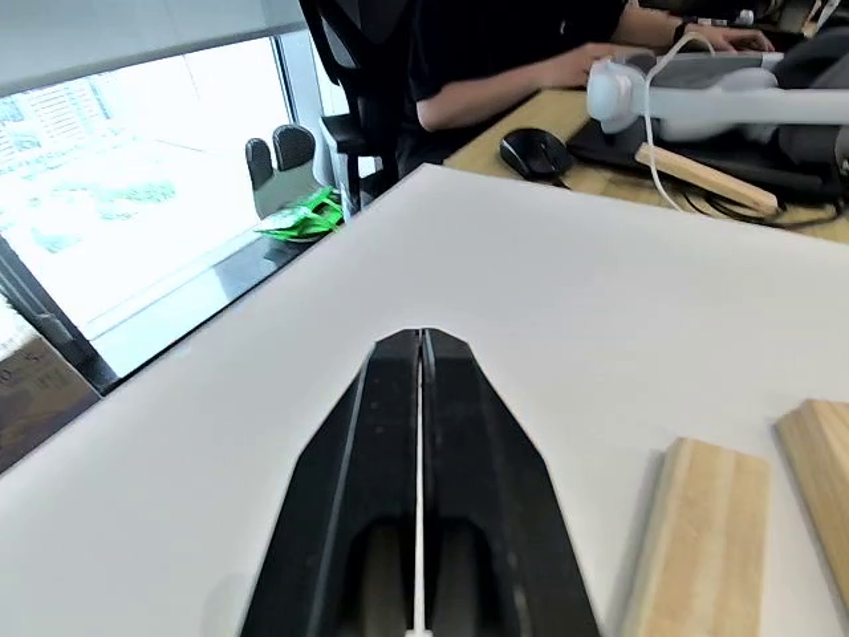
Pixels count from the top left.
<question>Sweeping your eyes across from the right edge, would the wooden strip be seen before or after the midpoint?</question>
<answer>Before</answer>
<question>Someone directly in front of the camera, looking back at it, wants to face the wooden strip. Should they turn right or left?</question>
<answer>Left</answer>
